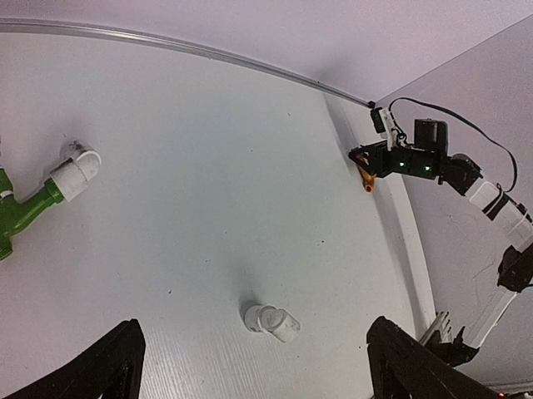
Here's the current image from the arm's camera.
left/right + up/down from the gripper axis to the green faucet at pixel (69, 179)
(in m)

0.186 m left and 0.000 m up

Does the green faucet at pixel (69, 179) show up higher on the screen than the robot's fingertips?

yes

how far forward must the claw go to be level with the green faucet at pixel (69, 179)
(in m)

0.155 m

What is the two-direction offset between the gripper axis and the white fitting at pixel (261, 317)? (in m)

0.002 m right and 0.191 m down

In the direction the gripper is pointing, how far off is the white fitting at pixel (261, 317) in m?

0.168 m

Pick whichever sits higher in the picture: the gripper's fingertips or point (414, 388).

the gripper's fingertips

